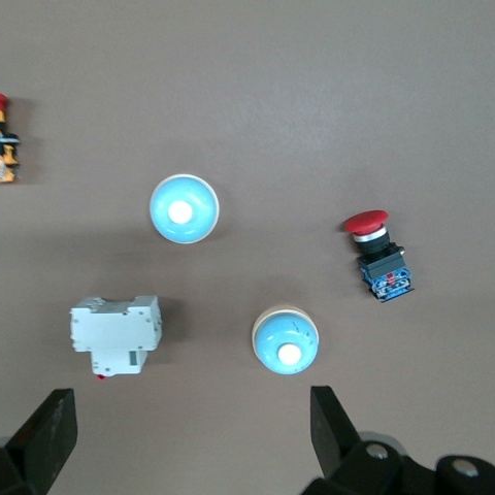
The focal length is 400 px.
**Would the blue dome bell go between two walls 6 inches apart?**
yes

**What's the range from the camera to the blue dome bell?**
14.2 inches

